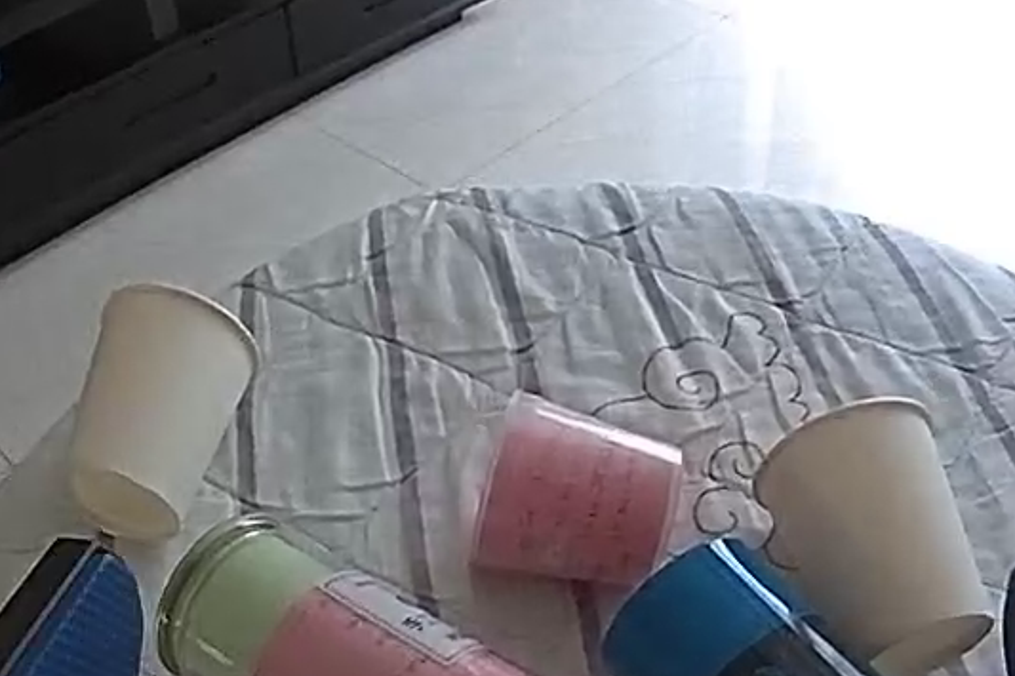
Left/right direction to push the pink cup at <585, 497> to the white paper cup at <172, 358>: left.
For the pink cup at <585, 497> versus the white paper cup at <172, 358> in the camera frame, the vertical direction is down.
